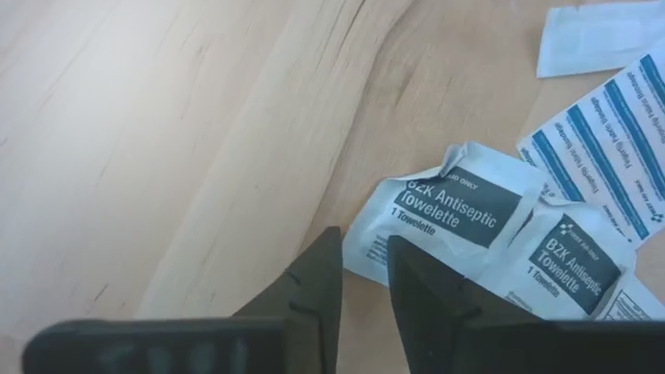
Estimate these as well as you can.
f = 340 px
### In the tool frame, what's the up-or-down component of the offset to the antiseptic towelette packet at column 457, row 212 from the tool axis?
12 mm up

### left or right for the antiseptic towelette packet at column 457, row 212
right

